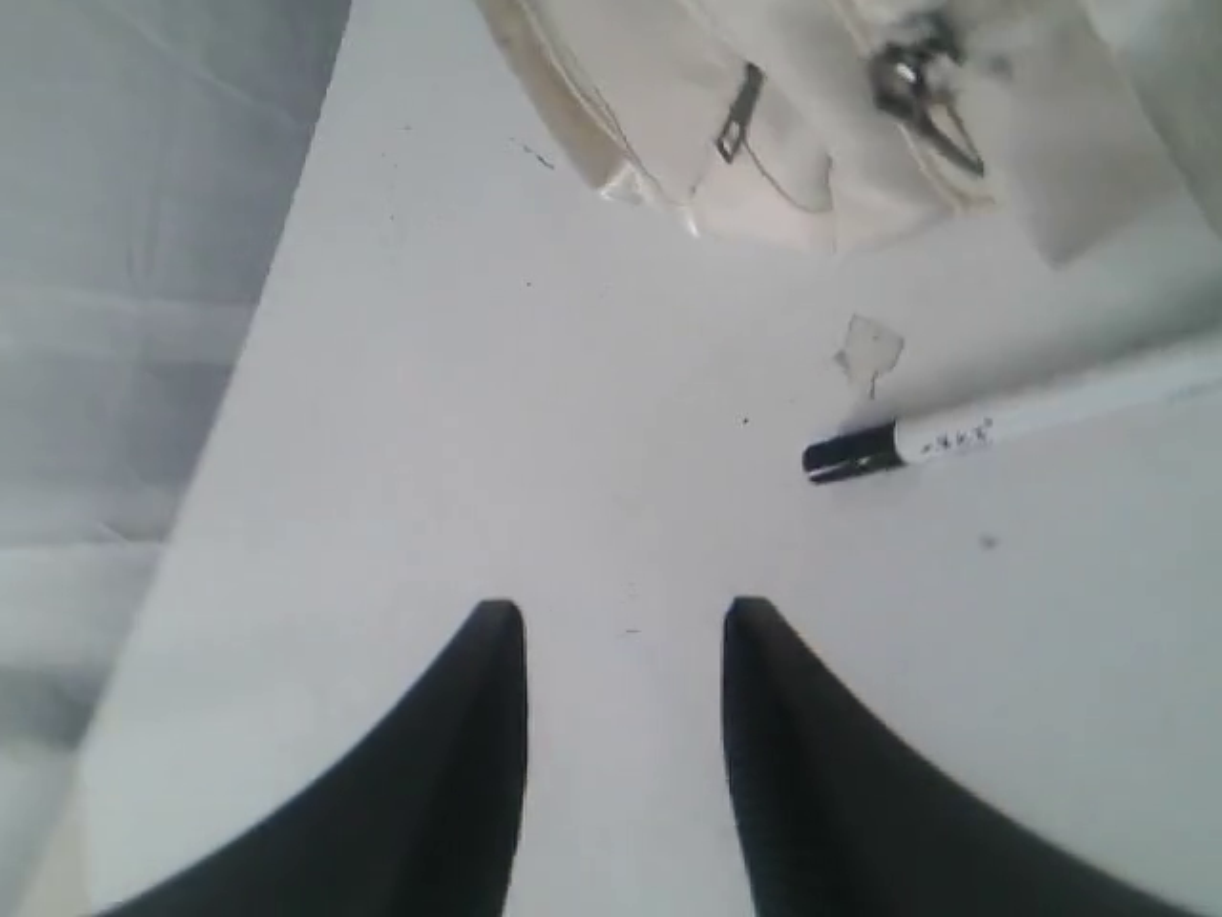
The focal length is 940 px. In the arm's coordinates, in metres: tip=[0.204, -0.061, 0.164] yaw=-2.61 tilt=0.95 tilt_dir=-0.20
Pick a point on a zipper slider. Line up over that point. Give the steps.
Zipper slider: pixel (732, 138)
Where the gripper would land: (1098, 648)
Gap right in the image ~ -0.059 m
Gap up in the image ~ 0.136 m
Image right, in the arm's axes = (cos(yaw), sin(yaw)) = (cos(-2.61), sin(-2.61)) = (-0.862, -0.507)
Image up, in the arm's axes = (-sin(yaw), cos(yaw)) = (0.507, -0.862)
Move = gap right * image right + gap up * image up = -0.059 * (-0.862, -0.507) + 0.136 * (0.507, -0.862) = (0.120, -0.087) m
Goal = tip + move = (0.204, -0.061) + (0.120, -0.087) = (0.324, -0.148) m
Length of the move = sqrt(0.120**2 + (-0.087)**2) = 0.148 m
Lined up before the move (within 0.02 m)? 0.148 >= 0.02, so no
